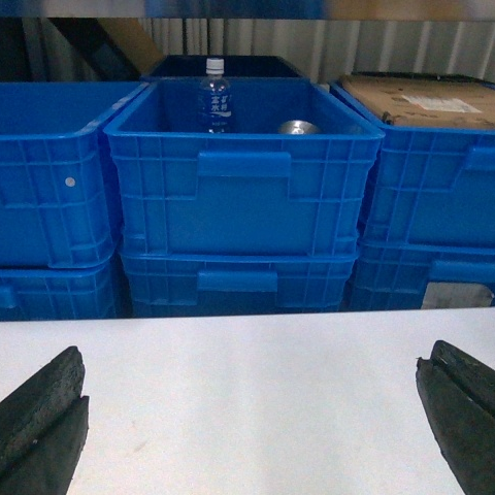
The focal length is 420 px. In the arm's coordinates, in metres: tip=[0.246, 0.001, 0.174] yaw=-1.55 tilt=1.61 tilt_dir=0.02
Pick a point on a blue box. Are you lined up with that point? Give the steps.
Blue box: at (254, 190)
Going straight down, the gripper lands: below the image
Offset right in the image ≈ 0.031 m
Offset up in the image ≈ 0.387 m
Image right, in the arm's axes = (cos(yaw), sin(yaw)) = (cos(-1.55), sin(-1.55)) = (0.021, -1.000)
Image up, in the arm's axes = (-sin(yaw), cos(yaw)) = (1.000, 0.021)
Move = offset right * image right + offset up * image up = 0.031 * (0.021, -1.000) + 0.387 * (1.000, 0.021) = (0.388, -0.023) m
Target = tip + move = (0.246, 0.001) + (0.388, -0.023) = (0.634, -0.022) m
Distance to move = sqrt(0.388^2 + (-0.023)^2) = 0.389 m
Lined up (within 0.02 m)? 0.389 >= 0.02, so no
